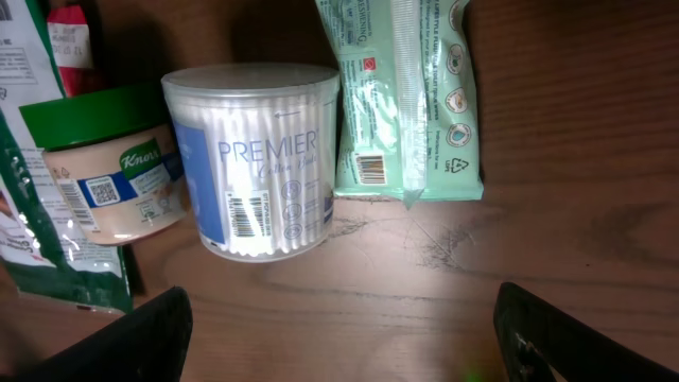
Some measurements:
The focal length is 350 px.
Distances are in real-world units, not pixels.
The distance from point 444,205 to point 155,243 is 0.23 m.
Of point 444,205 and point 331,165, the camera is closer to point 331,165.
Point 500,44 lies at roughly 0.17 m from the camera.
